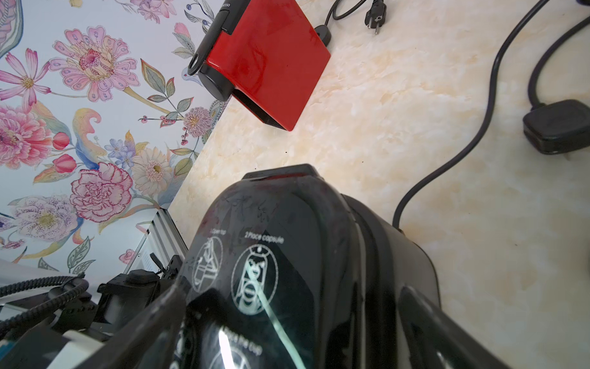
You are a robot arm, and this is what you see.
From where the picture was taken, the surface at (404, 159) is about 30.1 centimetres away.
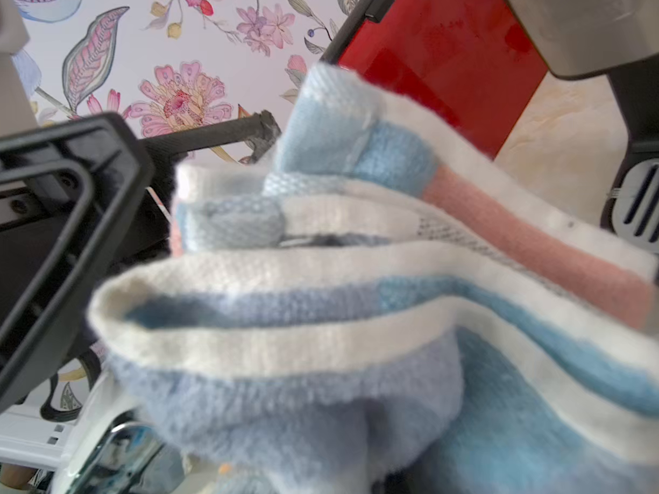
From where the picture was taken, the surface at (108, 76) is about 57.2 centimetres away.
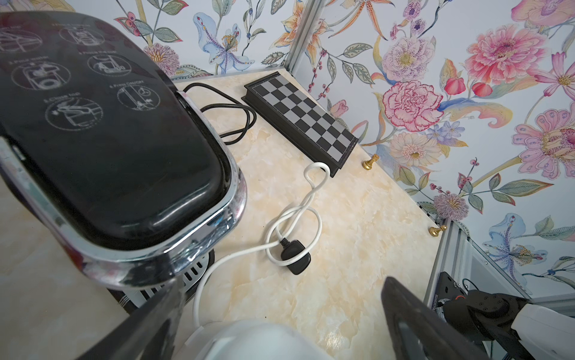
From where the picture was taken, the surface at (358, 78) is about 65.4 centimetres away.
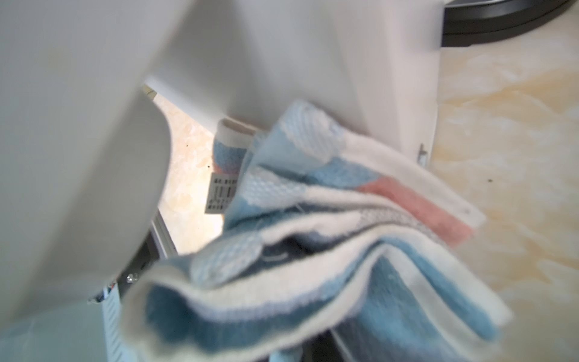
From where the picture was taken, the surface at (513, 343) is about 9.8 centimetres away.
